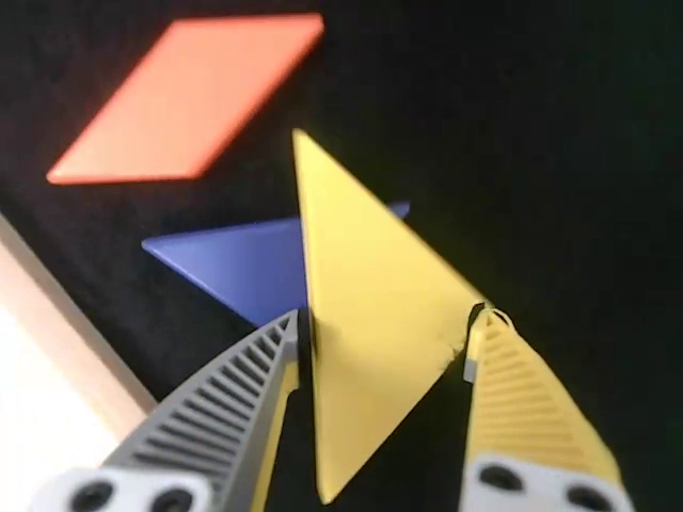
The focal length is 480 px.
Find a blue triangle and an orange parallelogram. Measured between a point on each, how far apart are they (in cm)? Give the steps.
Blue triangle: at (240, 267), depth ≈ 13.0 cm
Orange parallelogram: at (187, 97), depth ≈ 12.2 cm
Offset in the image plane ≈ 4.4 cm
Depth offset = 13.0 - 12.2 = 0.8 cm
Distance = √(offset in the image plane² + depth offset²) = √(4.4² + 0.8²) = 4.5 cm
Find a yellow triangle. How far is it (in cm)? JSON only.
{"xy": [363, 352], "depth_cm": 12.6}
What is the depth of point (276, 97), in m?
0.129
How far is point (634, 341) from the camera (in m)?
0.148
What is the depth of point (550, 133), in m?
0.137
